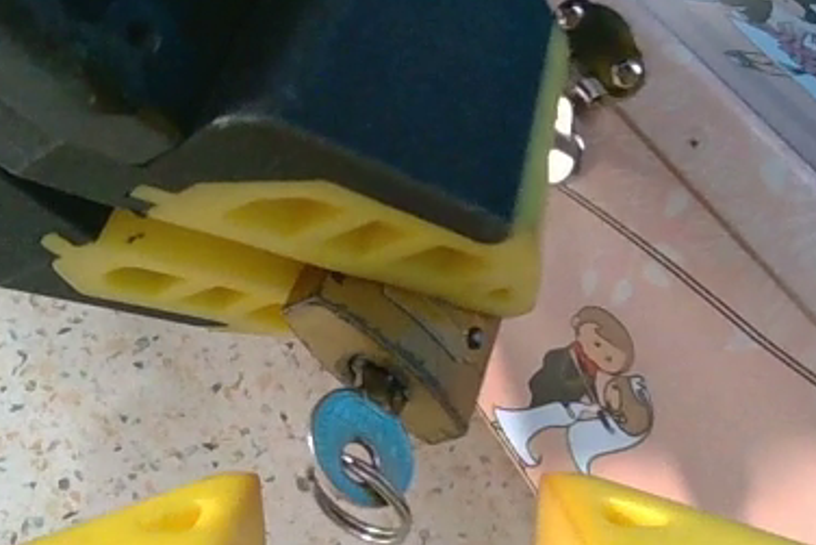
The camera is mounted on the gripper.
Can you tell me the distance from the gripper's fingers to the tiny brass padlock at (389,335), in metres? About 0.023 metres.
